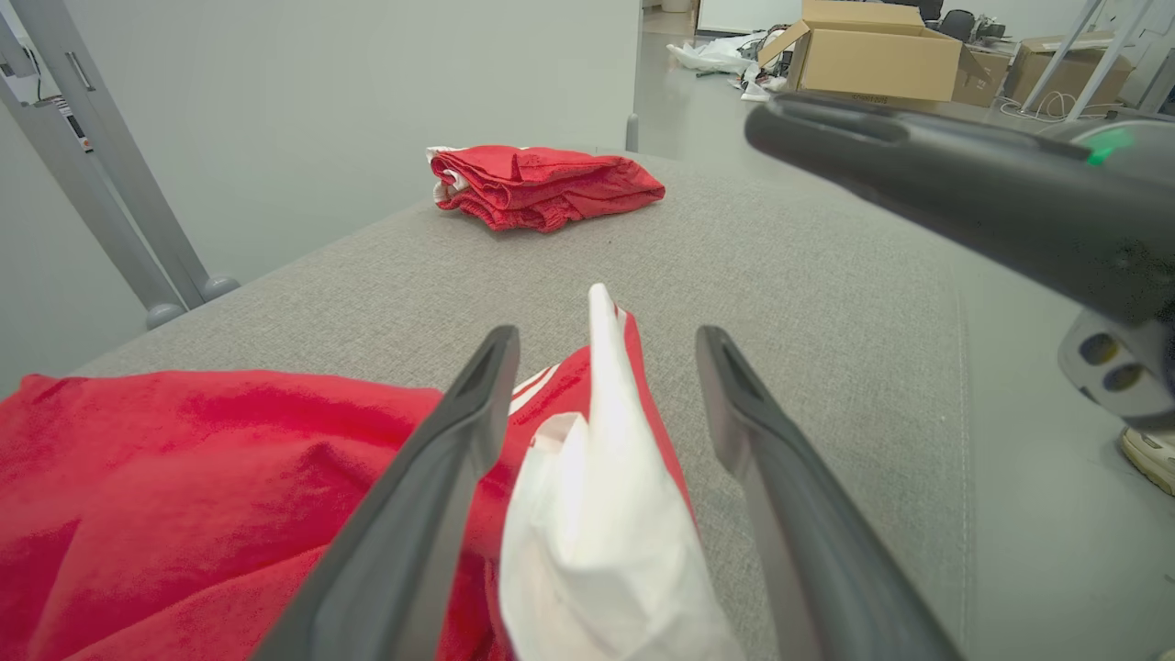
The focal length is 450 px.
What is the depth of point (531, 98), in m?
0.908
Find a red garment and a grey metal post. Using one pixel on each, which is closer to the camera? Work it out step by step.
Red garment: at (540, 186), depth ~ 35.1 cm
Grey metal post: at (157, 304), depth ~ 50.3 cm
Compare the depths: 35.1 < 50.3
Closer to the camera: red garment
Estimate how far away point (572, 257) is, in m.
0.343
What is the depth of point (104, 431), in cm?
15.1
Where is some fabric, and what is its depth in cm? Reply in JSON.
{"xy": [773, 258], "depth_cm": 36.0}
